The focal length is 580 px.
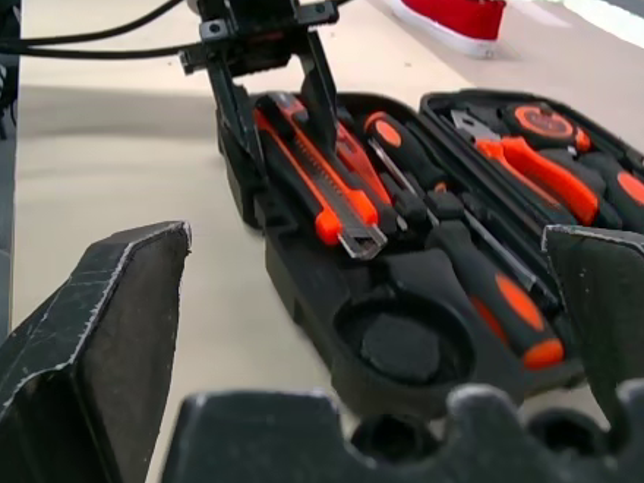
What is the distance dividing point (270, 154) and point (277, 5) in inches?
3.08

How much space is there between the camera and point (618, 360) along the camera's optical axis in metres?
0.079

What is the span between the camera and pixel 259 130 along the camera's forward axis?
0.326 metres

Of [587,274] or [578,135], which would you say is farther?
[578,135]

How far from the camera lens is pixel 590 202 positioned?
332mm

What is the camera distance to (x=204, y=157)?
14.26 inches

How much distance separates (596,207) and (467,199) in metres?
0.078

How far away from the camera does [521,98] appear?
17.62 inches

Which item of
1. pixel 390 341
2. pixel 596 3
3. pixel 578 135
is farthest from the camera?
pixel 596 3

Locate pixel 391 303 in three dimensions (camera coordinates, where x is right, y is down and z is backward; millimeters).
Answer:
(31, 27, -257)

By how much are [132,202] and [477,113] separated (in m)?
0.256

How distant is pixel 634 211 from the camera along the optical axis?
0.336 metres

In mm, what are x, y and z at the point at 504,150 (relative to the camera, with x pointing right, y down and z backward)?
(119, -60, -373)

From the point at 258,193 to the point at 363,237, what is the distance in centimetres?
6.0

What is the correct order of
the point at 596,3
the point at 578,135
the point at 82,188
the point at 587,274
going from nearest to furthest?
the point at 587,274 → the point at 82,188 → the point at 578,135 → the point at 596,3

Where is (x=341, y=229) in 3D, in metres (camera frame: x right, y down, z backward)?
(0.010, -0.006, -0.277)

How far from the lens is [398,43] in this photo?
618 mm

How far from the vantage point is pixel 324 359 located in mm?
236

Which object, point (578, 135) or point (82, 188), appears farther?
point (578, 135)

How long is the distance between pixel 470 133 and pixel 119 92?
24.7 cm

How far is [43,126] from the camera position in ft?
1.170

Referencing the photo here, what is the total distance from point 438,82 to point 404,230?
0.293 metres

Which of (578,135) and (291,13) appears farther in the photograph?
(578,135)
